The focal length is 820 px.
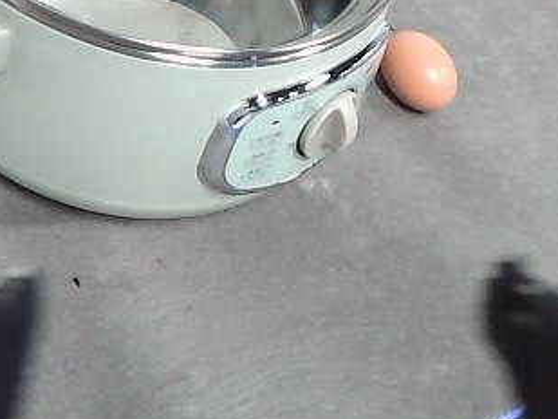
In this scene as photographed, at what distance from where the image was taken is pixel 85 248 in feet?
1.369

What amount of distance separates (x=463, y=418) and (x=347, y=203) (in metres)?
0.131

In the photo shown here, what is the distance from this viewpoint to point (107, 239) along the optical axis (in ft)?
1.388

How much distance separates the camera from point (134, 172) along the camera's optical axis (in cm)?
37.7

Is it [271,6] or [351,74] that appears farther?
[271,6]

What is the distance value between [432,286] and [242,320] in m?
0.115

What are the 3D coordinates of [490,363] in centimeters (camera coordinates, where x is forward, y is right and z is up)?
(45.2, 11.3, -8.2)

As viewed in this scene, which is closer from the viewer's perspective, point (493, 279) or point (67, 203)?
point (67, 203)

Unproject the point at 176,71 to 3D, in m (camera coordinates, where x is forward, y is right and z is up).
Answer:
(0.323, -0.041, 0.055)

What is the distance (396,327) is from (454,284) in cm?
5.0

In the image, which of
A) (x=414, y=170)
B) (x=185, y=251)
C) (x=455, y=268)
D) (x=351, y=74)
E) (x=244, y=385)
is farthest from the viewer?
(x=414, y=170)

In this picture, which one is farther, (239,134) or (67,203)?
(67,203)

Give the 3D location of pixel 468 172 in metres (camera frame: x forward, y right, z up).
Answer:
(0.525, 0.121, 0.024)

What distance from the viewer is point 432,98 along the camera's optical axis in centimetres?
52.5

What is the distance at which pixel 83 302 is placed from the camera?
402 millimetres

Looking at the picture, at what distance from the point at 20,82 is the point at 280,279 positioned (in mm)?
174

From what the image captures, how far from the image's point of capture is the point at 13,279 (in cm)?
39.9

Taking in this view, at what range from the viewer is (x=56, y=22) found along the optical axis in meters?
0.314

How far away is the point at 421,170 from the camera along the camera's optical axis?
0.514 metres

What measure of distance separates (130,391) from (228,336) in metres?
0.055

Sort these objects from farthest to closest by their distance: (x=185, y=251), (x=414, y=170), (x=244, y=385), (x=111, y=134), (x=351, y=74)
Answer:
(x=414, y=170)
(x=185, y=251)
(x=244, y=385)
(x=351, y=74)
(x=111, y=134)

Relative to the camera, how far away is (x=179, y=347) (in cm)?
40.4

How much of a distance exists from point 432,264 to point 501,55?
20.4 centimetres
